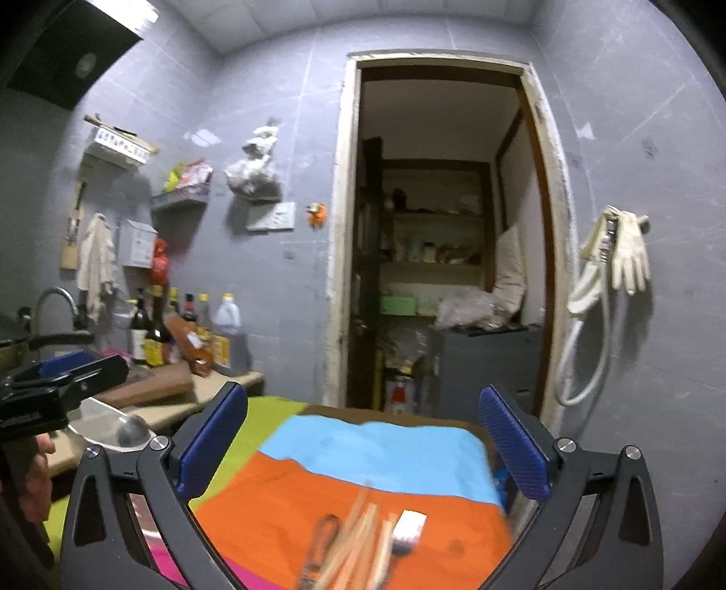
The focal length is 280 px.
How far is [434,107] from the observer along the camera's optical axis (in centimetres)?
150.6

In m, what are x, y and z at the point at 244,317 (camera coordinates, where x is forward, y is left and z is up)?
(0.858, 0.377, -0.047)

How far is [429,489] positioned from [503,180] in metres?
1.95

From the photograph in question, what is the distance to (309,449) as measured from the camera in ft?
1.28

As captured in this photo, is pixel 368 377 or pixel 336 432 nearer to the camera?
pixel 336 432

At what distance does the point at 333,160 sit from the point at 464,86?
3.812ft

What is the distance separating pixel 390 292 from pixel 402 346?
1.334 ft

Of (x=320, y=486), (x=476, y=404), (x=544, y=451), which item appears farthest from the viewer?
(x=476, y=404)

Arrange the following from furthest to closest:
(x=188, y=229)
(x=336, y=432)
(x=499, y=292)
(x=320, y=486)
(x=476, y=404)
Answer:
(x=499, y=292), (x=476, y=404), (x=188, y=229), (x=336, y=432), (x=320, y=486)

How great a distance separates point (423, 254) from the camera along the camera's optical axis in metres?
2.02

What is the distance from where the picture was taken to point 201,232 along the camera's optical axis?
897 millimetres

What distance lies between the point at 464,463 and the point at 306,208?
78.0 cm

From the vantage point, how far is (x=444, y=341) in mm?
1098

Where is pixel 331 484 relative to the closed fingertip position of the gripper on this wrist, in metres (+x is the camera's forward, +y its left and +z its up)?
(0.191, 0.040, -0.209)

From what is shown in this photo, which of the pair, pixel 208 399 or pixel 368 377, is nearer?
pixel 208 399

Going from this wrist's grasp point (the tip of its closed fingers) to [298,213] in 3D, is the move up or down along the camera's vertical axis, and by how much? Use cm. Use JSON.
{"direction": "up", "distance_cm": 31.5}

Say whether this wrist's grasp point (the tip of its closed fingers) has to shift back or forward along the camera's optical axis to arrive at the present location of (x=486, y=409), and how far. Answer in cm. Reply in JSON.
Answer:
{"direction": "back", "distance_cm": 2.8}

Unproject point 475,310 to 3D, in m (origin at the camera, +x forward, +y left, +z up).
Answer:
(1.178, -0.518, -0.033)

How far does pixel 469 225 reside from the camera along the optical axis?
1956mm

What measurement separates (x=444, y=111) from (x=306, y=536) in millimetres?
2138

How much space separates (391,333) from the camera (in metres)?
2.03

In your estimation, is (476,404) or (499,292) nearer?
(476,404)

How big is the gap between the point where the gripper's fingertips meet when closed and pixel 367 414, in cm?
46.2

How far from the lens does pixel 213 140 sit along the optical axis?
899 millimetres

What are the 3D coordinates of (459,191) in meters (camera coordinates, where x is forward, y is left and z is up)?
(1.957, -0.776, 0.868)

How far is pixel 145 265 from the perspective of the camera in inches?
31.13

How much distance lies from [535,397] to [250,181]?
118.4 centimetres
